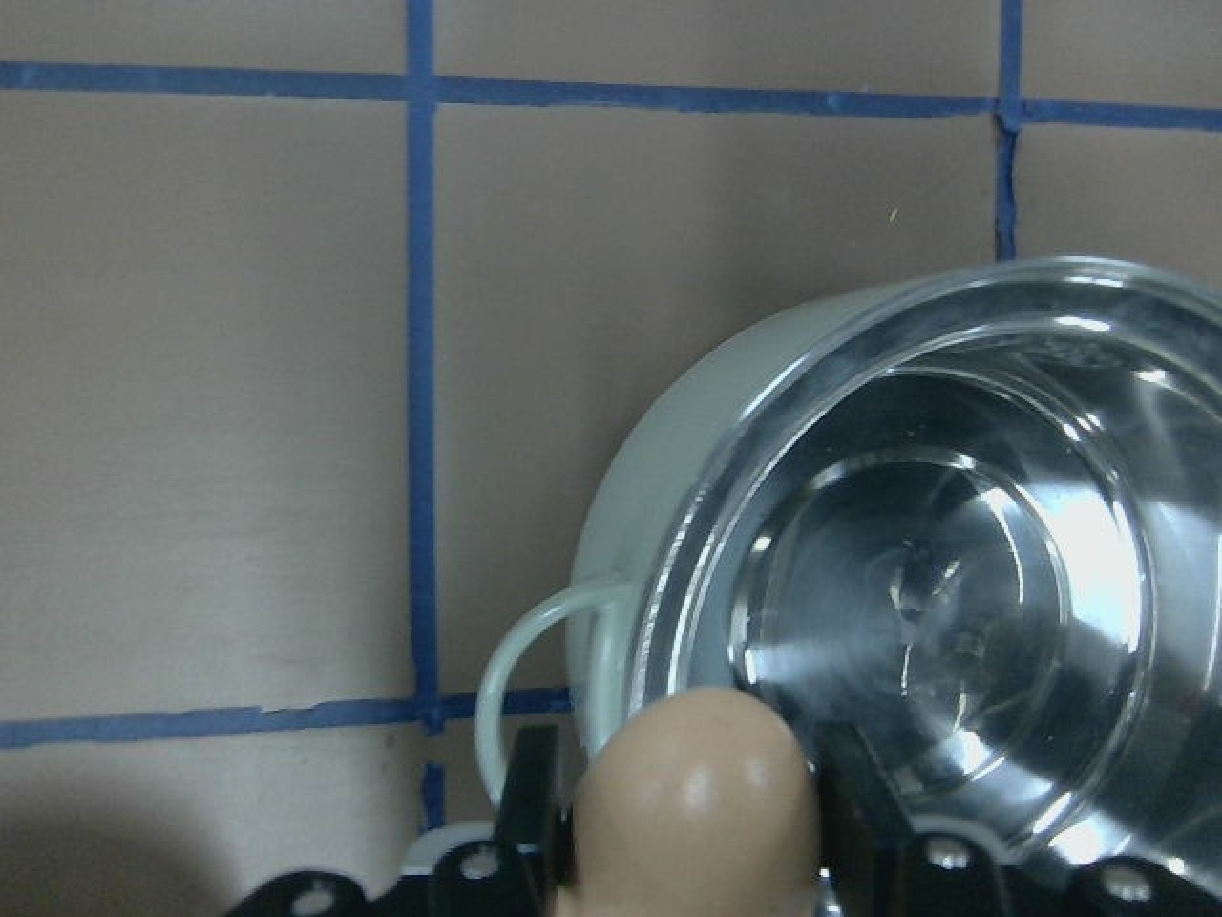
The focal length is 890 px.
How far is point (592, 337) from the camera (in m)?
0.351
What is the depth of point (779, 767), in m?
0.140
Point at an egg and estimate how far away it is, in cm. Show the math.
Location: (697, 803)
Edges: (573, 802), (816, 802)
Apparent size = 816 - 573 = 243 px
True size ≈ 3.9 cm
Distance = focal length · true size / apparent size = 890 · 3.9 / 243 = 14.3 cm
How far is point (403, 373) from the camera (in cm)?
34.1
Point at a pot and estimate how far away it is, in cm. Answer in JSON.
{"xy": [919, 514], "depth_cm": 33.5}
